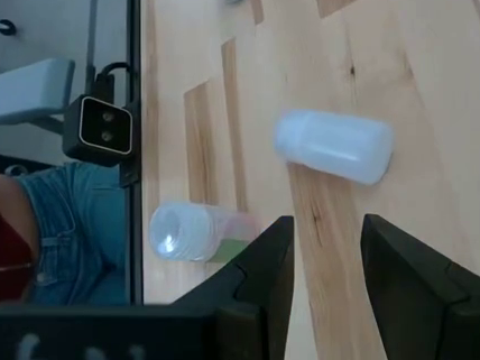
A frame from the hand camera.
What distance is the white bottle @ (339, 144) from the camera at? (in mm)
188

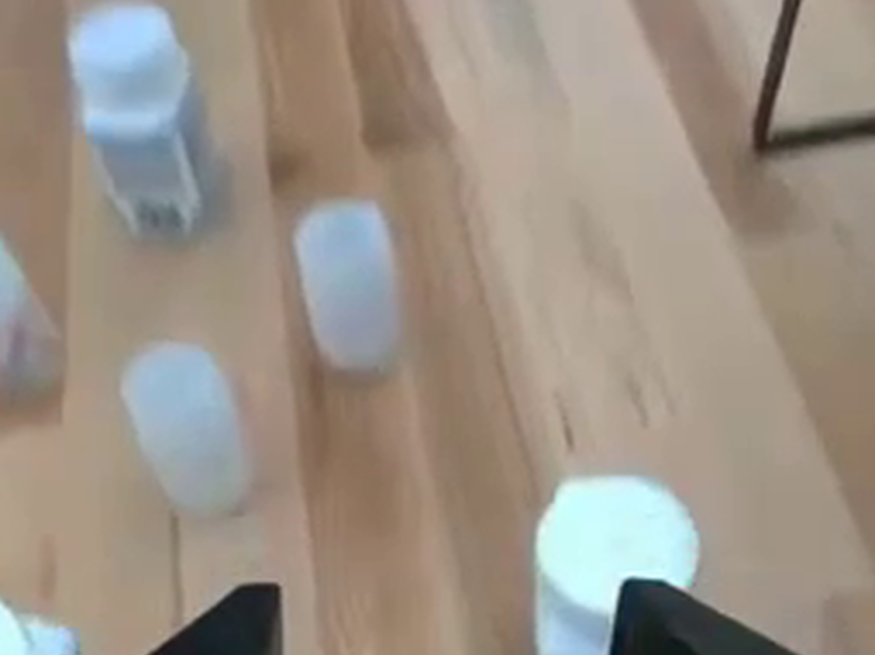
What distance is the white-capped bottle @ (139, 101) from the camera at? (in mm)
415

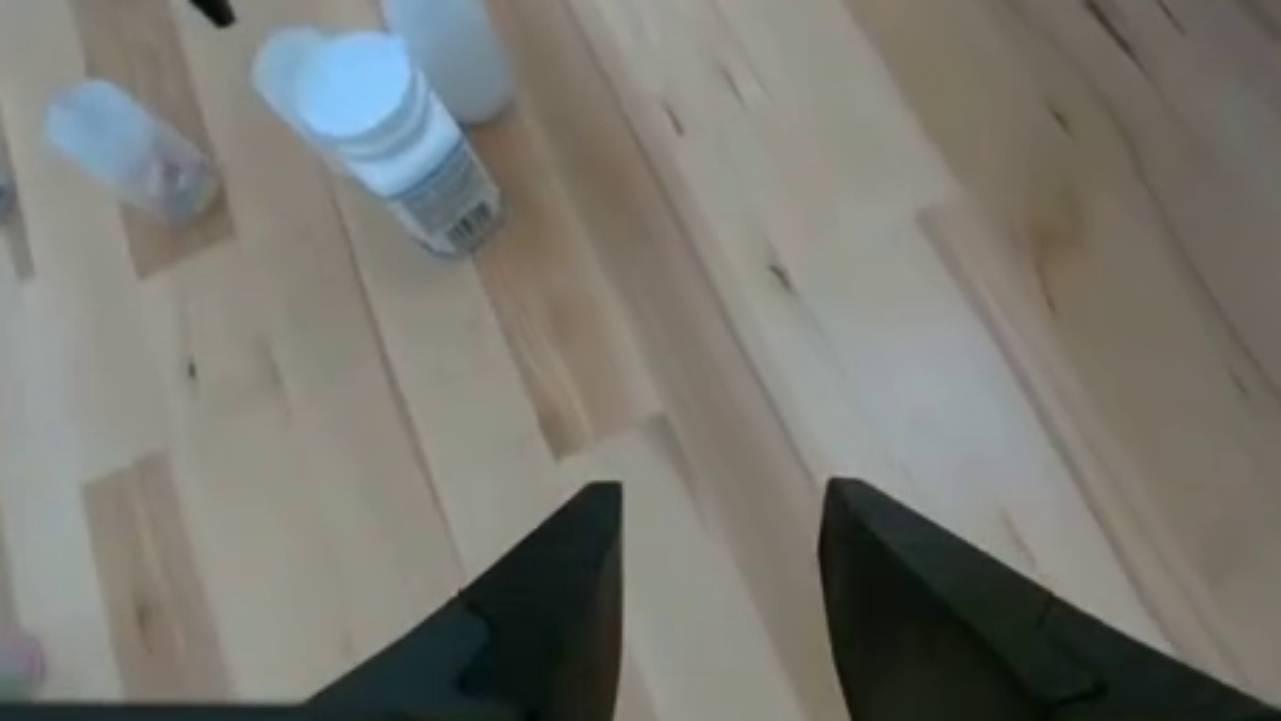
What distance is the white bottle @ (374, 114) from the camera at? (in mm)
283

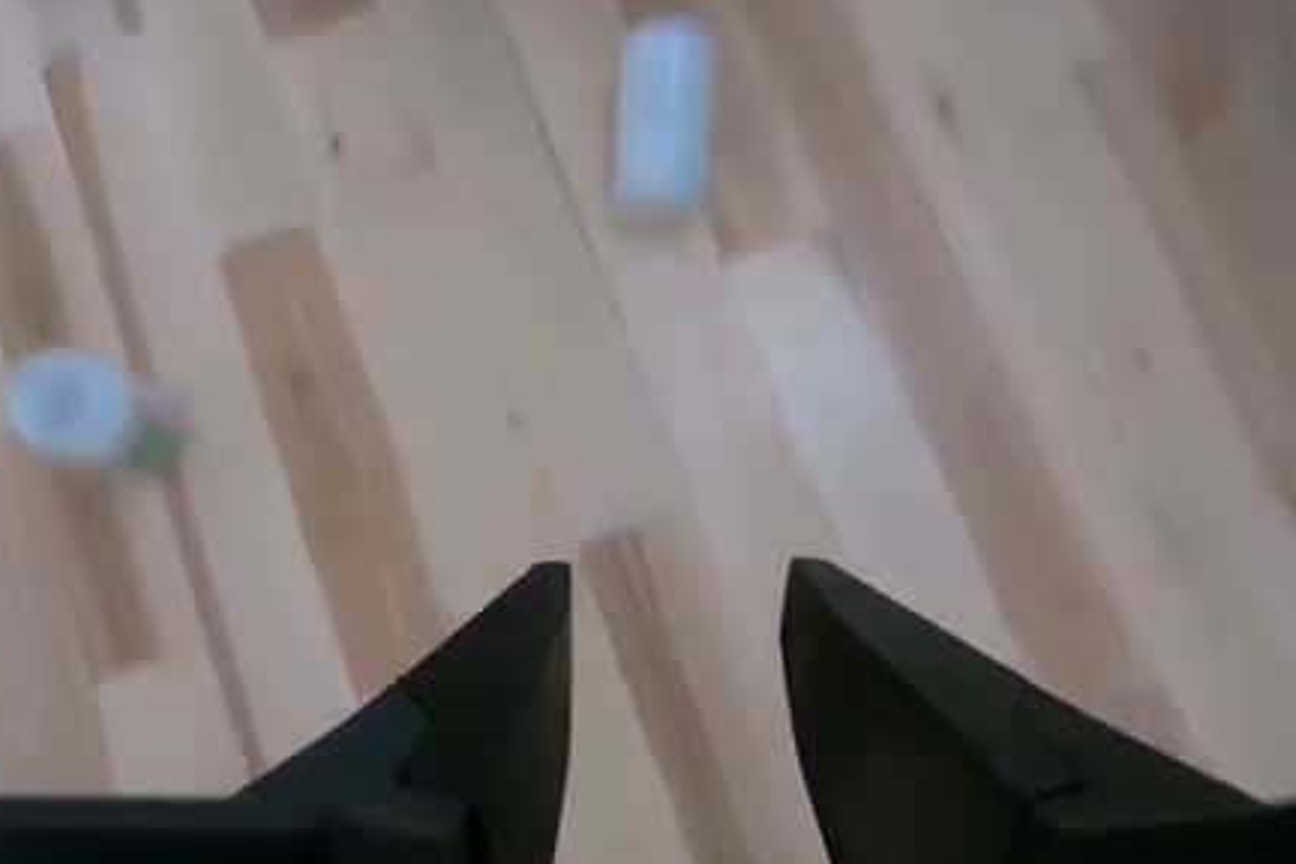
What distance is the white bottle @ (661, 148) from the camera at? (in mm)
364

